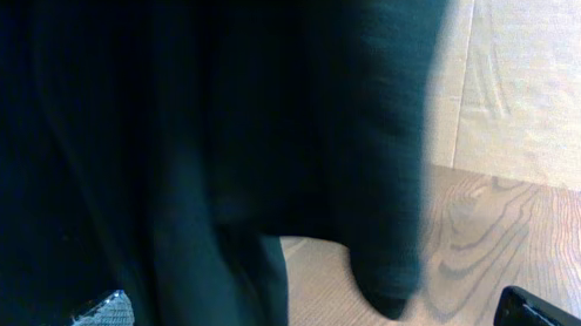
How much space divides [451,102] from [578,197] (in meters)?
0.34

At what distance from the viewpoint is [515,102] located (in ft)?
2.75

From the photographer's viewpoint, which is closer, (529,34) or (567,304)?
(567,304)

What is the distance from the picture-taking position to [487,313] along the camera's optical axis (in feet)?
0.27

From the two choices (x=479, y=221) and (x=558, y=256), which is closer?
(x=558, y=256)

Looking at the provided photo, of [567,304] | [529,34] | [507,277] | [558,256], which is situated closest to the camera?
[567,304]

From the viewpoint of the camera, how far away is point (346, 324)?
1.346 ft

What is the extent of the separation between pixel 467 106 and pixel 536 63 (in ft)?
0.54

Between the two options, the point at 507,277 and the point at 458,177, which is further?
the point at 458,177

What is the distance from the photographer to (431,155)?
3.207ft

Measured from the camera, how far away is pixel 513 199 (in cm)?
75.7

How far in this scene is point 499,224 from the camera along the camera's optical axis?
2.115 ft

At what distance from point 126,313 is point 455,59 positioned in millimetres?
950

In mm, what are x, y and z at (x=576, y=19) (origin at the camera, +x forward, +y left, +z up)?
(742, -577, 290)

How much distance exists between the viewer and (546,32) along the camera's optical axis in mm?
776

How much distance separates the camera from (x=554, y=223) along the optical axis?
25.65 inches

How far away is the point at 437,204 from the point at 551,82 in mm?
379

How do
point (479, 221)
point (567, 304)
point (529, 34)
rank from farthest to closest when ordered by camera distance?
point (529, 34) > point (479, 221) > point (567, 304)

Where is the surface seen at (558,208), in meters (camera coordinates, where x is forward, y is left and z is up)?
(0.714, -0.523, -0.088)

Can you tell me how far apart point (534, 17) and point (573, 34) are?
0.273 feet

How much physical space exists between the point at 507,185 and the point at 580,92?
0.790ft

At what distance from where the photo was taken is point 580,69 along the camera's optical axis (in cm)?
75.8

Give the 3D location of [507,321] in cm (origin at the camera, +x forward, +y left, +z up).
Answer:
(7.8, -4.6, -3.4)
